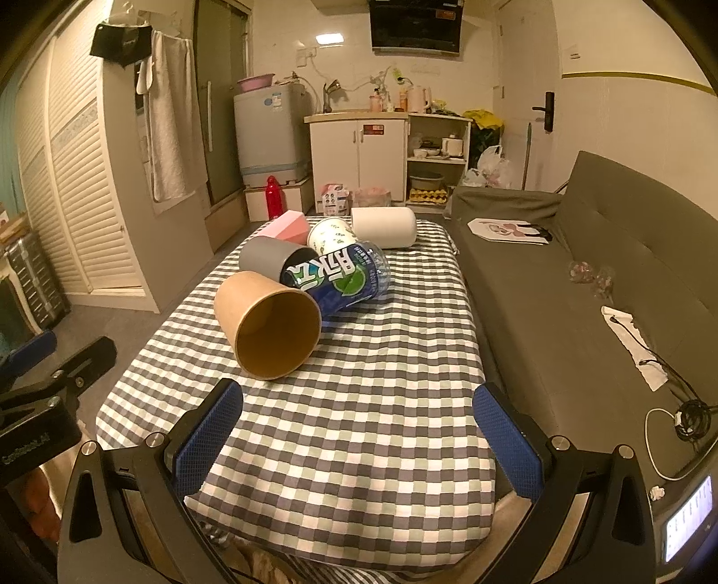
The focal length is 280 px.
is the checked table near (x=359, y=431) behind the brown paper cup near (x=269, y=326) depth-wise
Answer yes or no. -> no
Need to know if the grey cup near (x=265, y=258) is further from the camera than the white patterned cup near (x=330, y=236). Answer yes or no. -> no
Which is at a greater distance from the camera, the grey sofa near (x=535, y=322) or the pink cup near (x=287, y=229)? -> the grey sofa
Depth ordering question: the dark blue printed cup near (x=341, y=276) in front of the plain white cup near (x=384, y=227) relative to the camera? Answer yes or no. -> yes
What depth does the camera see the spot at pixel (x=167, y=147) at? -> approximately 0.957 metres
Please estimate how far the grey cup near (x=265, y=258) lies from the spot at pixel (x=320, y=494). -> approximately 0.259 metres
